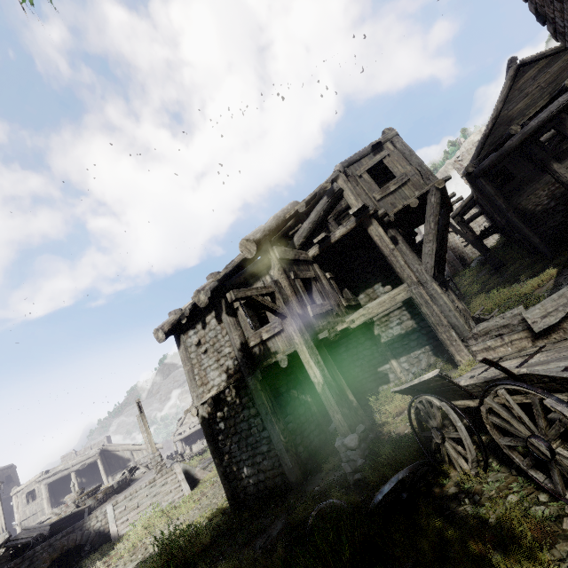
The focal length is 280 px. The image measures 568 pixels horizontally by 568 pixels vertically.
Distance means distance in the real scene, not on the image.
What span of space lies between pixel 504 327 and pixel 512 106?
1655 centimetres

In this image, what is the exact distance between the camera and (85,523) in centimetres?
1494

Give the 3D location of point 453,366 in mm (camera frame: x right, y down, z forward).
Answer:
(5077, 2453, 8484)

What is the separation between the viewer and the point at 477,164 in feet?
46.3

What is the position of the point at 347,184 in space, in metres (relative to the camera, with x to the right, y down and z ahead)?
(2.12, -3.33, 9.48)

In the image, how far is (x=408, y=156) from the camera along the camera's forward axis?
10.5m

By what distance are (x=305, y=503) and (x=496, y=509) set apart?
12.6 feet

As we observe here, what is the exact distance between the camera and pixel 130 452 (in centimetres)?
3238

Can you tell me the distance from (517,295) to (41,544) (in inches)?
984

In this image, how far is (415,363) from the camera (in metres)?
10.4

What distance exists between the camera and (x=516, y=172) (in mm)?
14844

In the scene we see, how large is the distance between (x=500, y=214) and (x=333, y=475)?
1589 cm

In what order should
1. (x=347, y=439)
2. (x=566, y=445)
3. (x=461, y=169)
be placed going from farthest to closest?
(x=461, y=169), (x=347, y=439), (x=566, y=445)

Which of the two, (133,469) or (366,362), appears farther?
(133,469)

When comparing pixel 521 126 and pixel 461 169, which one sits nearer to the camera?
pixel 521 126

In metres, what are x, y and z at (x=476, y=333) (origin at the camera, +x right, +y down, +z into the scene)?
(3.58, 0.92, 5.29)

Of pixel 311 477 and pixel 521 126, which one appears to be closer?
pixel 311 477

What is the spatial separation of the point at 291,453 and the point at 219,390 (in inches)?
114

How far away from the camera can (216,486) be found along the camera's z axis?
14.6m

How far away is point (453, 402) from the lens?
4.13 meters

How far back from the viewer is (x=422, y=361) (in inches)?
397

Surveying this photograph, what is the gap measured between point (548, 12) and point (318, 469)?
49.3 feet

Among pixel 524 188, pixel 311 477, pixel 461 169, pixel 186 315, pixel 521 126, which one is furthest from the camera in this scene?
pixel 461 169
